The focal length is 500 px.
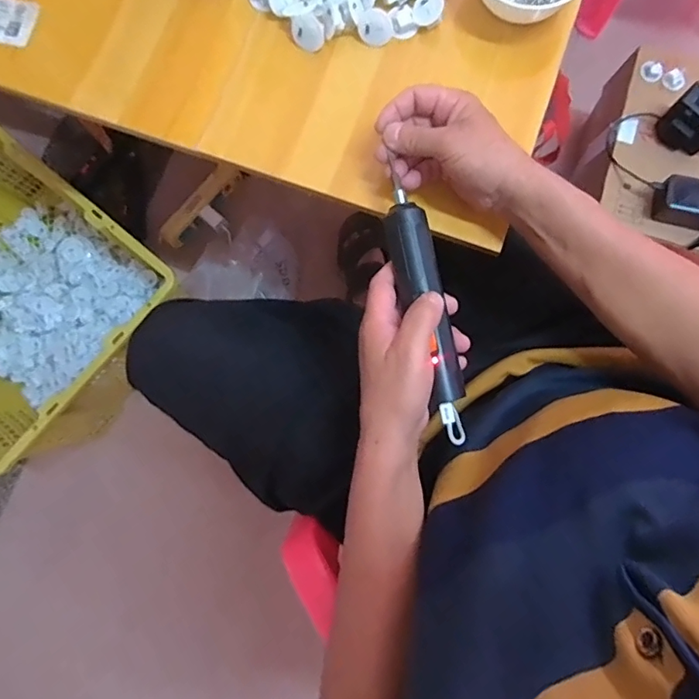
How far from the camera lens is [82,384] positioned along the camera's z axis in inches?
28.69

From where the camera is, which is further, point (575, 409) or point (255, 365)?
point (255, 365)

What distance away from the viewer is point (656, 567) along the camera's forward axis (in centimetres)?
24.0

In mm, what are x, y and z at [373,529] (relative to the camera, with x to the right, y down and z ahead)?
(19, 126, 367)

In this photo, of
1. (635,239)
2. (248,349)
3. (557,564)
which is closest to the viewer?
(557,564)

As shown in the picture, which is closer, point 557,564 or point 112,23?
point 557,564

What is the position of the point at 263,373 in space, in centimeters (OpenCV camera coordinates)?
(-9.2, 2.4, 57.2)

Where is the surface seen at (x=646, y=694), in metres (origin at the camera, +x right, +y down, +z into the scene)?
(0.118, 0.135, 0.198)

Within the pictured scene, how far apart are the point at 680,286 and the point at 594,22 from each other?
87.6 cm

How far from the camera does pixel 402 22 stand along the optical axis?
45.1 cm

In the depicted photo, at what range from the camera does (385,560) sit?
358 millimetres

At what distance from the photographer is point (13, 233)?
100.8cm

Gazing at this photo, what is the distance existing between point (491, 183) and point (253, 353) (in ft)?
1.047

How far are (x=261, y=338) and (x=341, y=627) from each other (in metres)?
0.310

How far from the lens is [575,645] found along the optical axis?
0.243 metres

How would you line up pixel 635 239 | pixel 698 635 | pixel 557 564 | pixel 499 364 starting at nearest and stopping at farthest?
pixel 698 635 < pixel 557 564 < pixel 635 239 < pixel 499 364

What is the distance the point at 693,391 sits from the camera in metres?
0.359

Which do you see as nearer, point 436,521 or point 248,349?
point 436,521

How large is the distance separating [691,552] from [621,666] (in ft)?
0.205

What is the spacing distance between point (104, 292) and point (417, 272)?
2.266 feet

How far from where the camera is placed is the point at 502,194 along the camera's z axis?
1.255 feet

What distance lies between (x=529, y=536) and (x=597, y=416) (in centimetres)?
12.3

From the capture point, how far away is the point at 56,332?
894 millimetres
